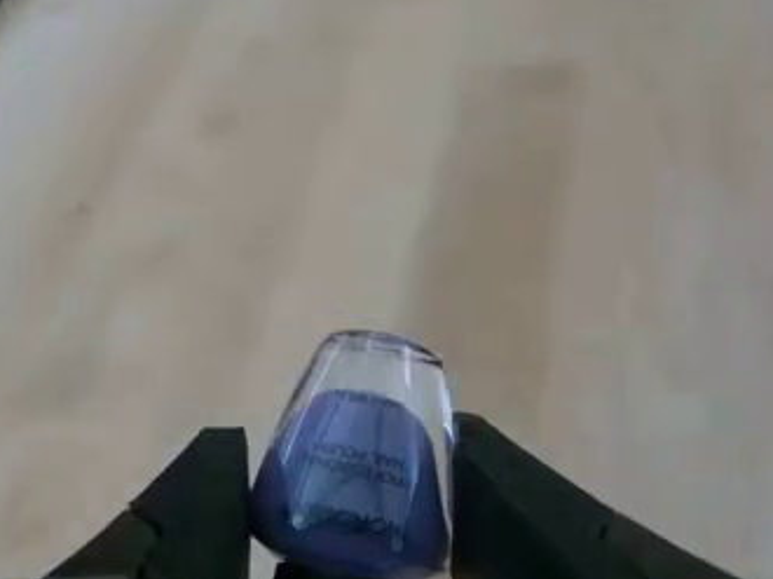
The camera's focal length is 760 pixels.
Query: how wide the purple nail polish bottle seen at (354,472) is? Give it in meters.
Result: Approximately 0.022 m.
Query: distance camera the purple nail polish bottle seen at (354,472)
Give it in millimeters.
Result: Somewhere near 89 mm.
